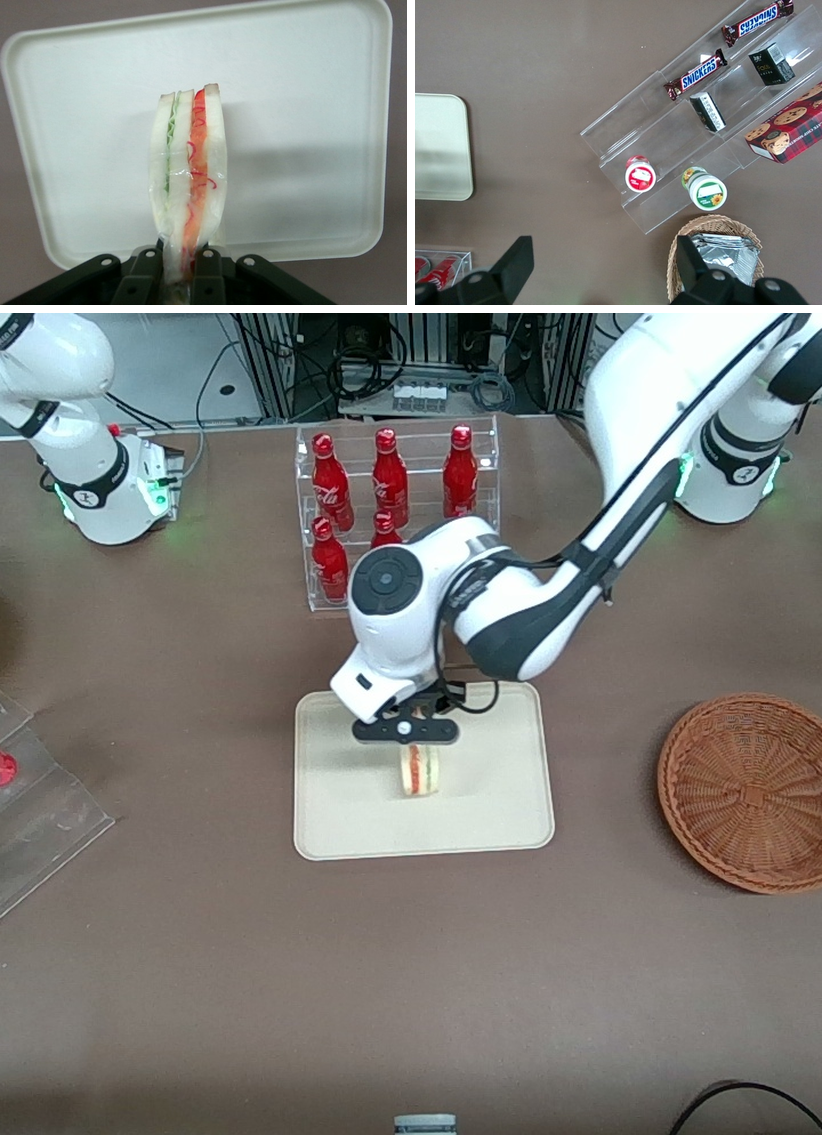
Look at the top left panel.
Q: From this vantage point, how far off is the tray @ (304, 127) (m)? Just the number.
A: 0.256
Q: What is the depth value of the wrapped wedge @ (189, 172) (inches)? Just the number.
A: 5.5
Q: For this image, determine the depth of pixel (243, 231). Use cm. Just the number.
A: 28.1
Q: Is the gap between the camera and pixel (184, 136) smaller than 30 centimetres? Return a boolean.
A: True
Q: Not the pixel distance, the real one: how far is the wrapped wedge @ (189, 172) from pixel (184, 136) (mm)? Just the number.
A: 26
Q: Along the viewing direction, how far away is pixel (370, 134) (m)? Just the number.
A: 0.253
